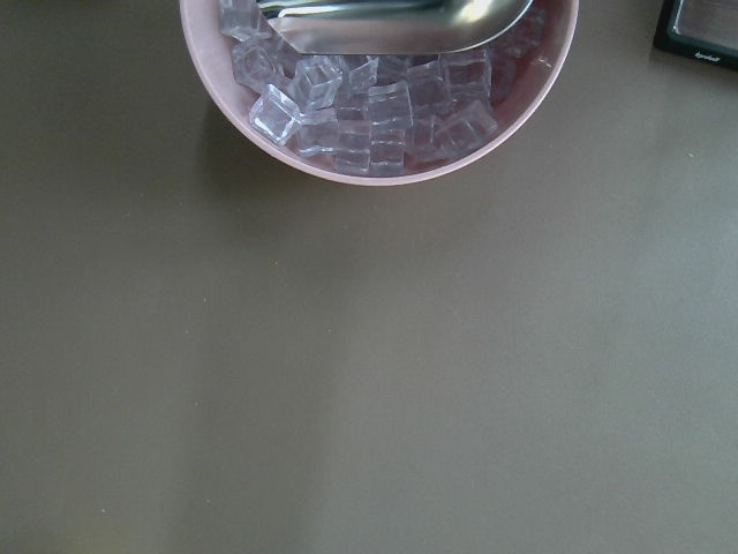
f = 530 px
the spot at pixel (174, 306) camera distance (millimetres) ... 352
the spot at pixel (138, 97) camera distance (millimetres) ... 357
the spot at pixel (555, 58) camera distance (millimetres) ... 261
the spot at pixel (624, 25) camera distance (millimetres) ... 351
